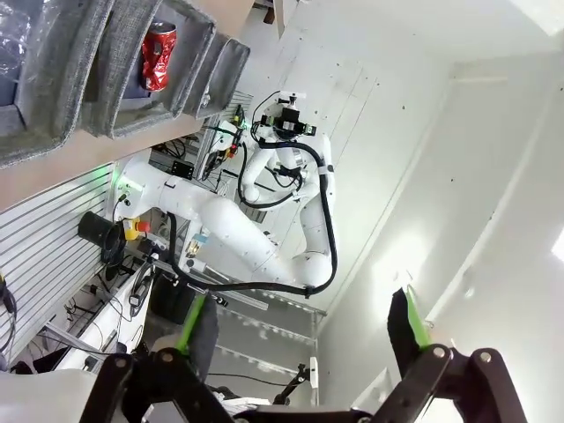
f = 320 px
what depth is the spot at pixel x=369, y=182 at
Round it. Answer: Maybe 376 cm.
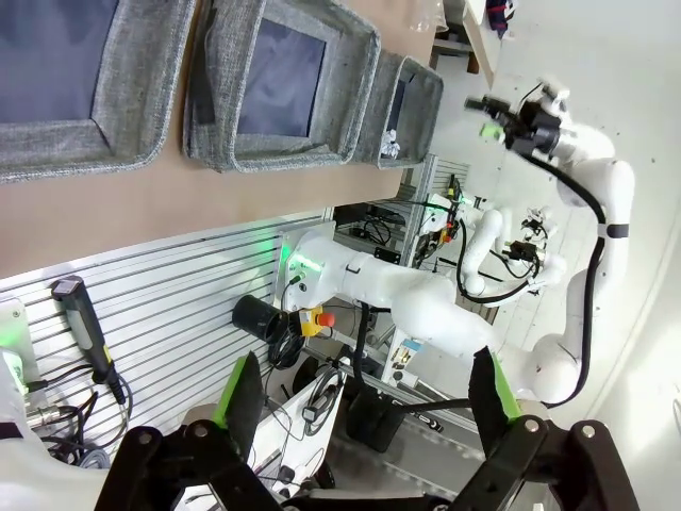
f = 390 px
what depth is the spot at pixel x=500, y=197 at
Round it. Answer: Maybe 326 cm.
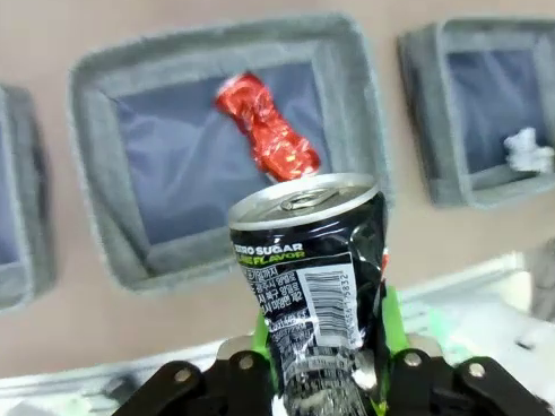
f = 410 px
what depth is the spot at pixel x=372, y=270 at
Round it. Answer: Maybe 12 cm.
